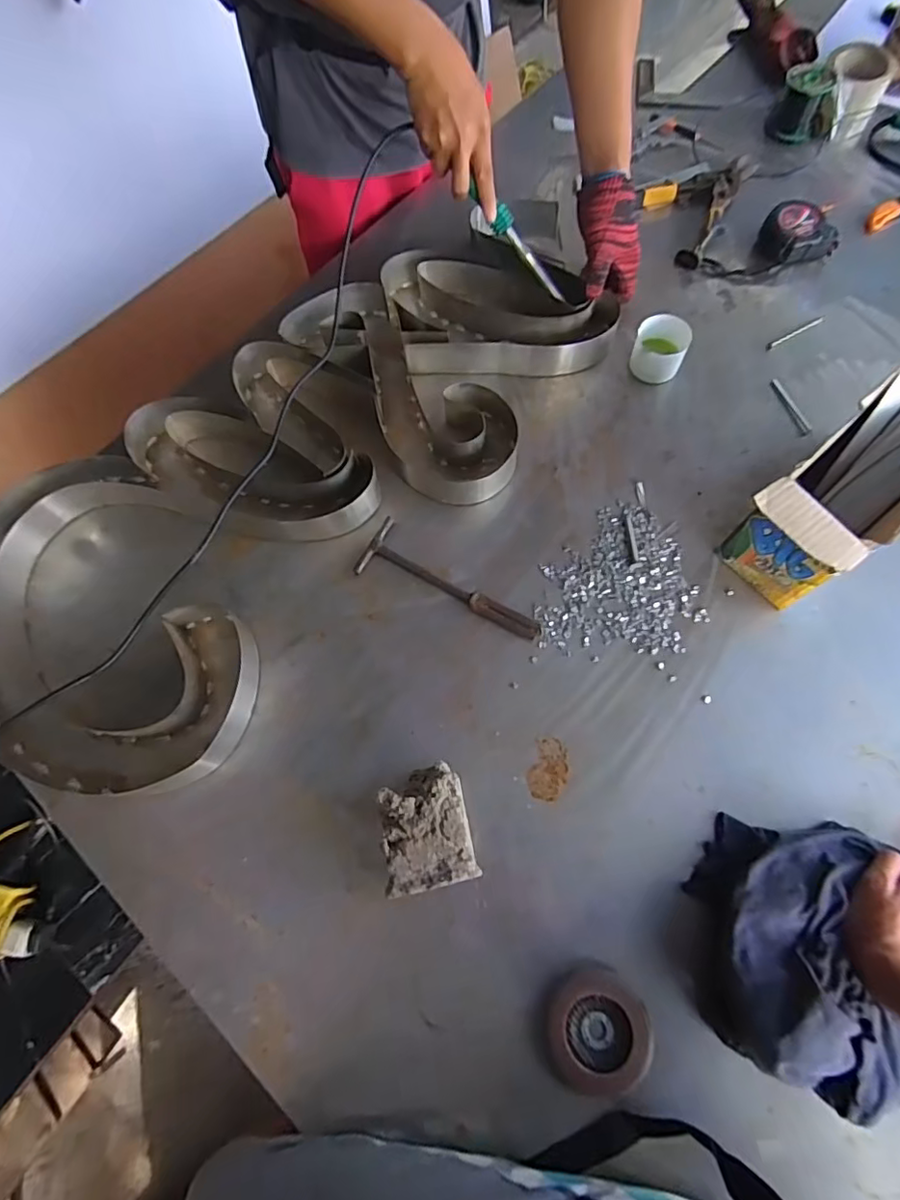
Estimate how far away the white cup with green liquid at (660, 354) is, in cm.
73.9
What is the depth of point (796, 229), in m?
0.775
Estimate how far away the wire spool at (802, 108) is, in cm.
90.8
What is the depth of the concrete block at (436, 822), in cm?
54.2
